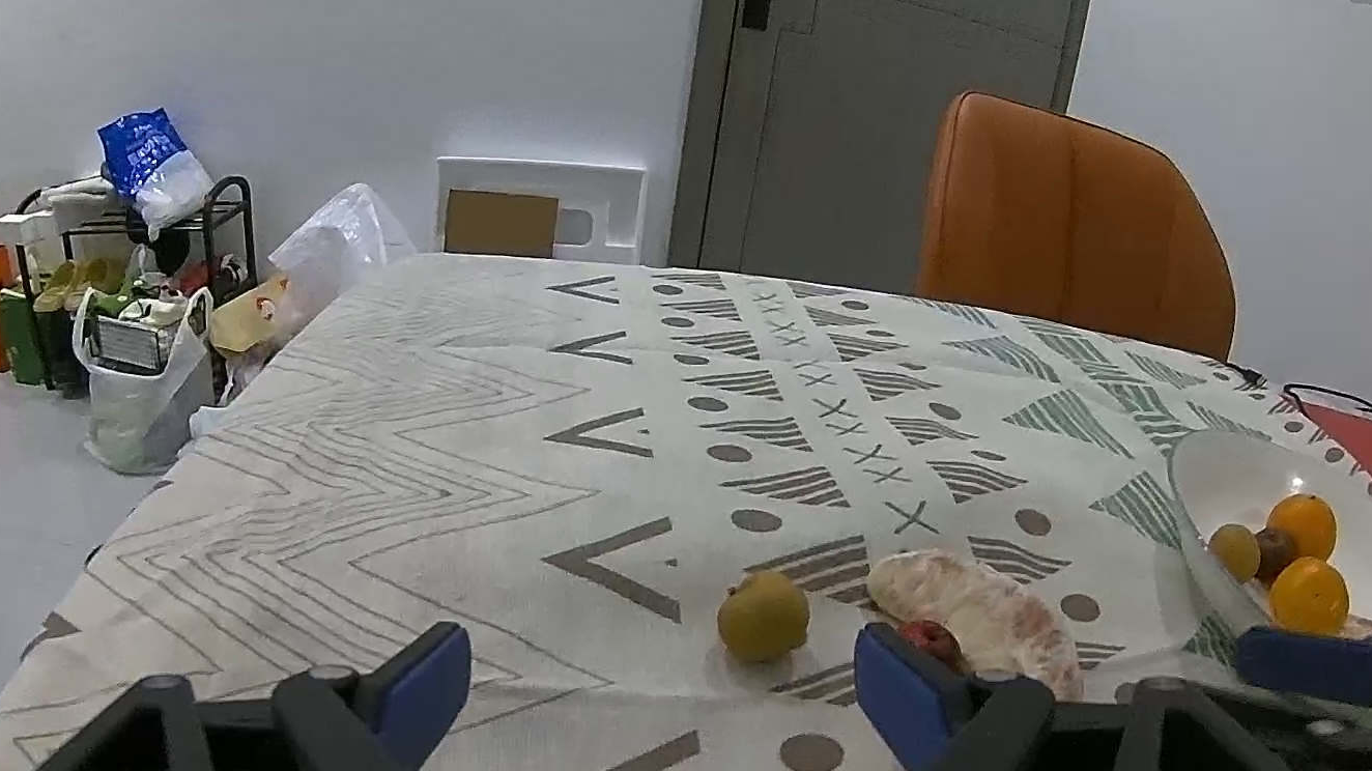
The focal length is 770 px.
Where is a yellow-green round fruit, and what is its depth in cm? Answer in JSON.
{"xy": [763, 616], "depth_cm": 22.0}
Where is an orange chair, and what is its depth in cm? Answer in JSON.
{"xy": [1066, 227], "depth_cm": 76.7}
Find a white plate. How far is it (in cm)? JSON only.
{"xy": [1222, 476], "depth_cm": 31.5}
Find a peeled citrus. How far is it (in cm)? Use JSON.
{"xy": [973, 621], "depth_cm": 23.3}
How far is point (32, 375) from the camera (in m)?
1.52
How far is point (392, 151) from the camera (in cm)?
154.7
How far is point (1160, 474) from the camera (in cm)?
34.9
